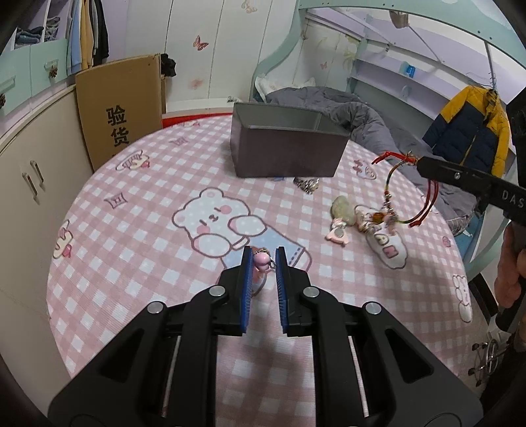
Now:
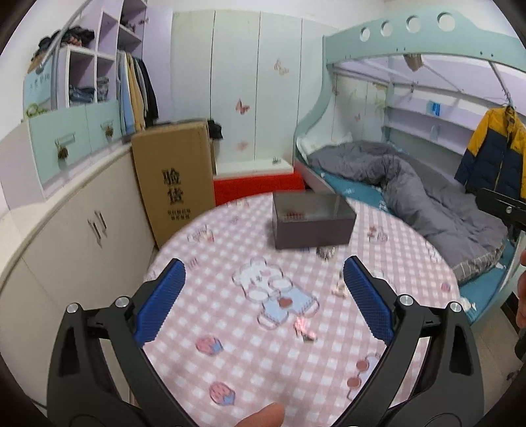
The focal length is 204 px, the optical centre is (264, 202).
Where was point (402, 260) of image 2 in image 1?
[398, 203]
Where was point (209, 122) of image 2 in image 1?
[163, 55]
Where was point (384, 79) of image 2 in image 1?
[358, 34]
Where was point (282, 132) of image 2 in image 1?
[240, 71]
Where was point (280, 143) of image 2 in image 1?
[237, 83]
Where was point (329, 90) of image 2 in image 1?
[297, 33]
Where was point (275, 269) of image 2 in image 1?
[238, 204]
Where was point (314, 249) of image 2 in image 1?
[291, 178]
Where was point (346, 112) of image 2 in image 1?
[312, 58]
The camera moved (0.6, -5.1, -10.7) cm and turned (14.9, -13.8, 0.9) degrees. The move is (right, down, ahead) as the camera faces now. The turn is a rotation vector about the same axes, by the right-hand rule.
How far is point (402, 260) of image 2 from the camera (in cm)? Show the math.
In image 1: (398, 203)
Lens distortion: too large to triangulate
Depth ≈ 30.9 cm
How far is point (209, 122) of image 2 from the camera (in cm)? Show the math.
In image 1: (163, 55)
Lens distortion: too large to triangulate
Depth ≈ 137.3 cm
